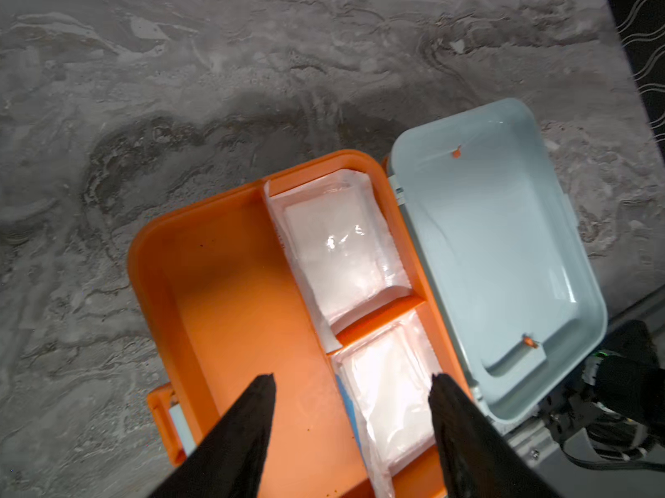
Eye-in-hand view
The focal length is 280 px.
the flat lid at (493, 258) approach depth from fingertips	148 mm.
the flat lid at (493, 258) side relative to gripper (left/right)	Right.
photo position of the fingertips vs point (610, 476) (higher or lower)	Higher.
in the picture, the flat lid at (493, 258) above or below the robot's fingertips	Above.
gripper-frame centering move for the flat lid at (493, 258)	Right by 122 mm and down by 39 mm.
